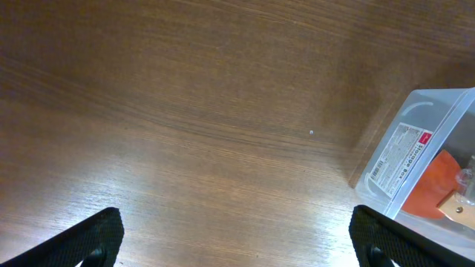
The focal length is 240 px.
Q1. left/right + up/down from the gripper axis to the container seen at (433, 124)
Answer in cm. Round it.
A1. 20 centimeters to the right, 3 centimeters down.

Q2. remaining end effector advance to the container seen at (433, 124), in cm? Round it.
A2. 15 centimeters.

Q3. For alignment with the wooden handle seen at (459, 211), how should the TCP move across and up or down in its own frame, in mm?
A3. 306 millimeters to the right, 170 millimeters down.

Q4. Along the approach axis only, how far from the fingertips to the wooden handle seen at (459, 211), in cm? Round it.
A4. 18 centimeters.

